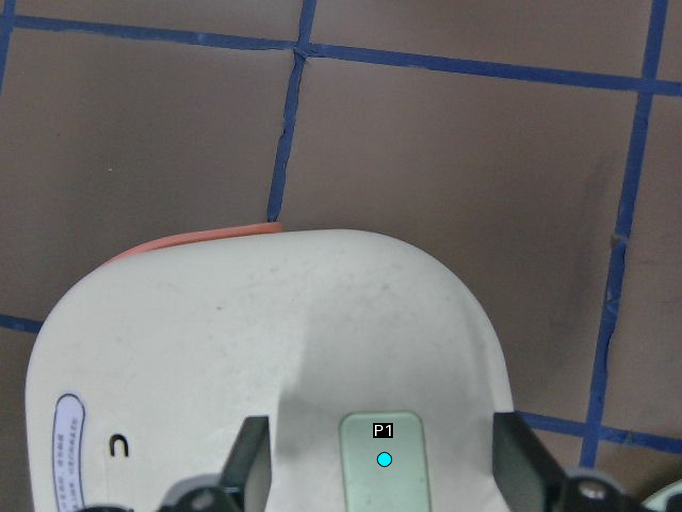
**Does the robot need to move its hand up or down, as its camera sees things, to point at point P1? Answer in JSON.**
{"estimate": "down"}

